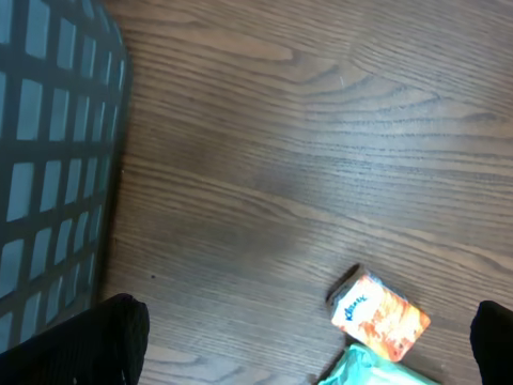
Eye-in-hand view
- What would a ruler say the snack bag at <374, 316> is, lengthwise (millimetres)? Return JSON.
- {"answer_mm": 81}
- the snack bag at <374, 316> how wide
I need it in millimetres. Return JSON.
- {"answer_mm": 50}
